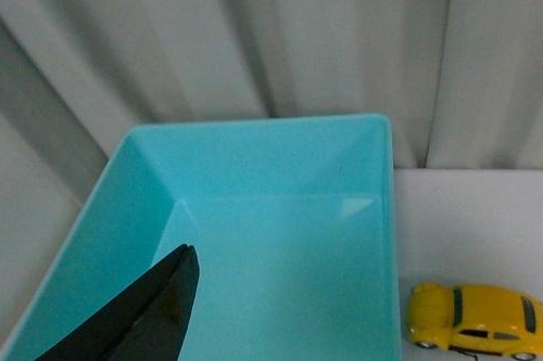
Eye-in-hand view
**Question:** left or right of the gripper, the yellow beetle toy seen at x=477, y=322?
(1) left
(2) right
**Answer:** 2

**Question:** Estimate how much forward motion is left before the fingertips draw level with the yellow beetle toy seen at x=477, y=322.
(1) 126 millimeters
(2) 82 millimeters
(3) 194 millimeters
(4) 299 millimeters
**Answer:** 1

